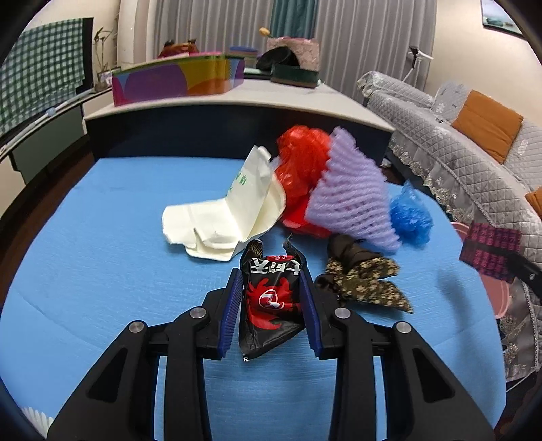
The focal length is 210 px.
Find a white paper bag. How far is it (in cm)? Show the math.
Position in the image: (220, 220)
Edges: (181, 244), (277, 178)
Apparent size = sqrt((277 - 181)**2 + (244 - 178)**2) = 116 px
Physical size ~ 11.0 cm
Depth = focal length * physical size / apparent size = 210 * 11.0 / 116 = 19.9 cm
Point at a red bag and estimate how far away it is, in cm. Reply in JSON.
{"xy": [301, 169], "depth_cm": 19.1}
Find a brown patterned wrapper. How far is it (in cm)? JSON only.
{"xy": [362, 278], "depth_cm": 14.9}
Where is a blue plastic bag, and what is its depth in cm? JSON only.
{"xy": [409, 213], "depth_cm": 22.3}
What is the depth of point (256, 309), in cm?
10.7
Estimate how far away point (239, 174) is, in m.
0.238
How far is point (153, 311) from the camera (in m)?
0.144
